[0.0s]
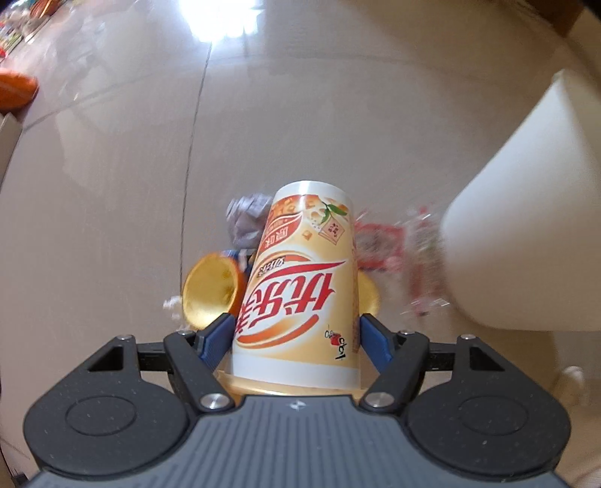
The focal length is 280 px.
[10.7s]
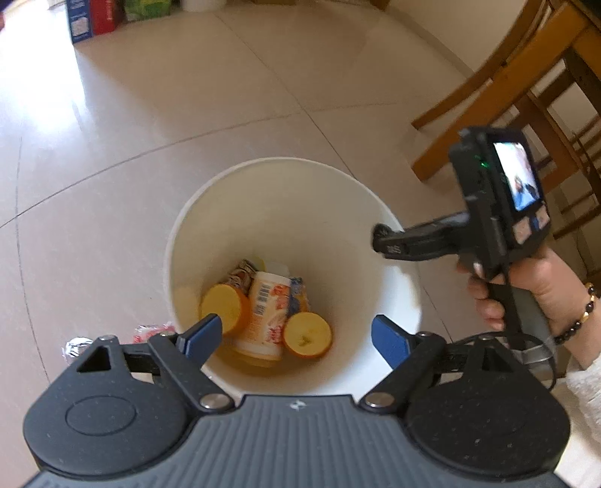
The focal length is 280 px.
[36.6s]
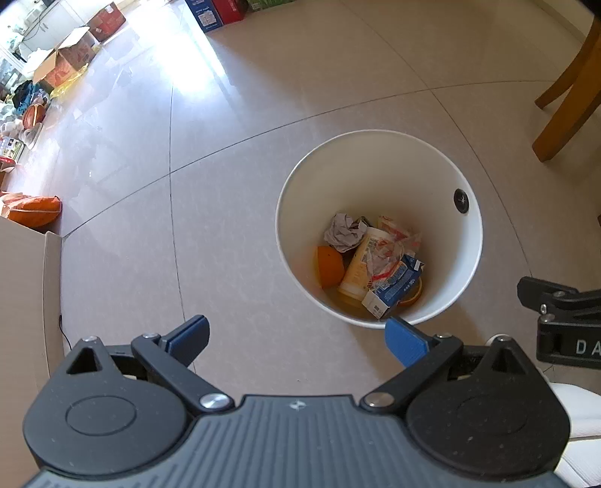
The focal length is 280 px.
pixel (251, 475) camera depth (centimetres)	3.8
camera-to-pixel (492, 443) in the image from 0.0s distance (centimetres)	3.7
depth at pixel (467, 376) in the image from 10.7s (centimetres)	6.4
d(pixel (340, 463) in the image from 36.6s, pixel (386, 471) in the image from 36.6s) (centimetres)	0.9
